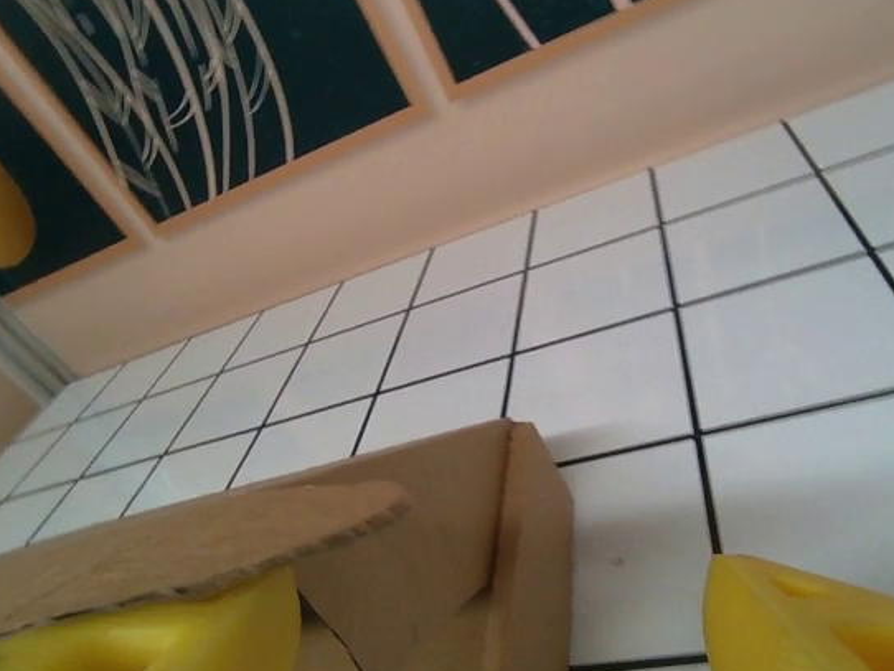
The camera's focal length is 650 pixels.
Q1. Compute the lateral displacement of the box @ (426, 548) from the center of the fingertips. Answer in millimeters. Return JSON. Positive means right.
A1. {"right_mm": -18}

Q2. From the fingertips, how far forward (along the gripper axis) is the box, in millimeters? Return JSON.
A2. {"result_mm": 65}

